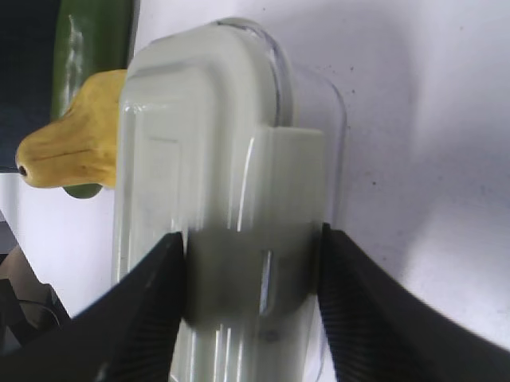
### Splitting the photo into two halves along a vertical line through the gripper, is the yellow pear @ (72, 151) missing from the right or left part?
right

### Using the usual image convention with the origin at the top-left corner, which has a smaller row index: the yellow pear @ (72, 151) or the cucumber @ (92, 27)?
the cucumber

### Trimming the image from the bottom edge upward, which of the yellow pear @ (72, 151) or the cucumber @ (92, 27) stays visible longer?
the cucumber

